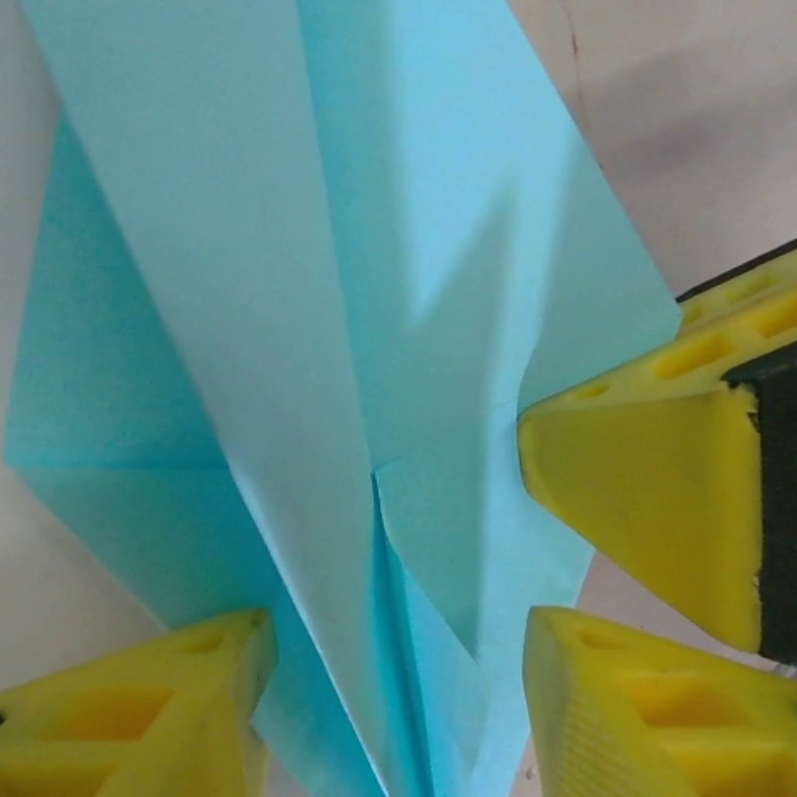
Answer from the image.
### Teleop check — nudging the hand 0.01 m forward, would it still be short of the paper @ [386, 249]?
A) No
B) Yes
B

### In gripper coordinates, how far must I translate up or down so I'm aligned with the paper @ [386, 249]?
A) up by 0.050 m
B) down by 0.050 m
A

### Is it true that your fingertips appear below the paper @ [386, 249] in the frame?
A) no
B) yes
B

